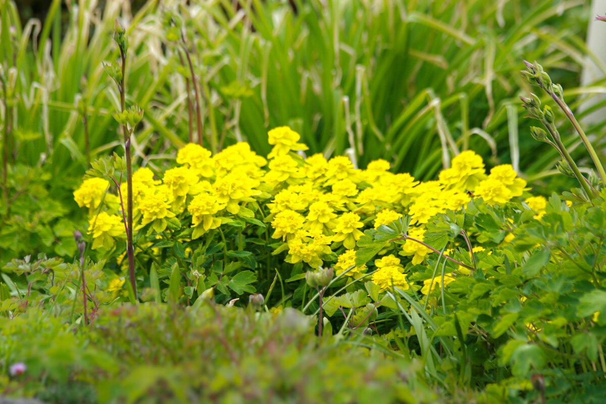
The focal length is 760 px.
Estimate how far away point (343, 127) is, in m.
1.252
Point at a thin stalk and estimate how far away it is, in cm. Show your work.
Location: (127, 177)
Edges: (120, 46), (134, 298)
Apparent span = √((134 − 120)² + (298 − 46)²) = 252 px
Real span ≈ 26.3 cm
Depth = focal length × real span / apparent span = 760 × 26.3 / 252 = 79.3 cm
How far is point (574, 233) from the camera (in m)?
0.712
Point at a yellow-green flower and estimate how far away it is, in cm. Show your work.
Location: (284, 141)
Edges: (267, 141), (306, 146)
Apparent span = √((306 − 267)² + (146 − 141)²) = 39 px
Real span ≈ 4.9 cm
Depth = focal length × real span / apparent span = 760 × 4.9 / 39 = 95.5 cm
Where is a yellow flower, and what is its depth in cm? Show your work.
Location: (204, 211)
Edges: (199, 236), (209, 184)
Apparent span = √((209 − 199)² + (236 − 184)²) = 53 px
Real span ≈ 6.0 cm
Depth = focal length × real span / apparent span = 760 × 6.0 / 53 = 86.0 cm
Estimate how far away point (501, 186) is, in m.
0.885
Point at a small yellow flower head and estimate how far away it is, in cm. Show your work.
Location: (500, 185)
Edges: (475, 196), (520, 178)
Apparent span = √((520 − 475)² + (196 − 178)²) = 48 px
Real span ≈ 5.7 cm
Depth = focal length × real span / apparent span = 760 × 5.7 / 48 = 90.2 cm
